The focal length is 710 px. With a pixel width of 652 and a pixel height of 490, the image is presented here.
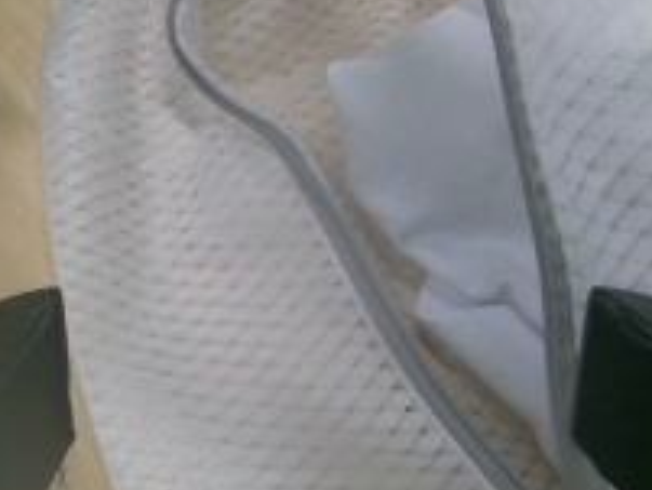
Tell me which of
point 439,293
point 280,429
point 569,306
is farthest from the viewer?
point 439,293

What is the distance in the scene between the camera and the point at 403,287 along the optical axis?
0.20 meters

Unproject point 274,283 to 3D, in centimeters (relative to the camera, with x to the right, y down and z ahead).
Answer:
(-1.5, 1.1, 19.9)

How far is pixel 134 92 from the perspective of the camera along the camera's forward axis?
0.746ft

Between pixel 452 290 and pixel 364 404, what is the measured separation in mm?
39

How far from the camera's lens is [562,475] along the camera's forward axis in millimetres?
158

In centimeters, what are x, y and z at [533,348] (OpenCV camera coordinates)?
(5.1, 2.6, 17.7)

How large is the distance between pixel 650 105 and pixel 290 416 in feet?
0.36

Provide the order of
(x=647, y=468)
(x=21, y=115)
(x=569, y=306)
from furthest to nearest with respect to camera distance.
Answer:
(x=21, y=115), (x=569, y=306), (x=647, y=468)

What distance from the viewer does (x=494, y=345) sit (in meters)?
0.18

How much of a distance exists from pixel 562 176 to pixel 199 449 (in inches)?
4.13

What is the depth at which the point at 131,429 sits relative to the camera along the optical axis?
0.559ft

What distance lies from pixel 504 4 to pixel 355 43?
0.267 ft

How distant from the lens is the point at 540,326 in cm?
17.9

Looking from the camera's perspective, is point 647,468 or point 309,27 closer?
point 647,468

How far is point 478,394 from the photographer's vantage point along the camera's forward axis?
18.4 cm

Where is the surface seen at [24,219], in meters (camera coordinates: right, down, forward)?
(-0.094, -0.008, 0.212)

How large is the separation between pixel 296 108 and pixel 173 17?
0.06 m

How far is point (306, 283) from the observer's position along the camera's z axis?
0.654ft

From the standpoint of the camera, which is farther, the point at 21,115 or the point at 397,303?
the point at 21,115

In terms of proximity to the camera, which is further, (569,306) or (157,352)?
(157,352)

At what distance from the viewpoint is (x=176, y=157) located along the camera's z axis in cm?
21.8

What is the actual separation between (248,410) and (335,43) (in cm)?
12.9
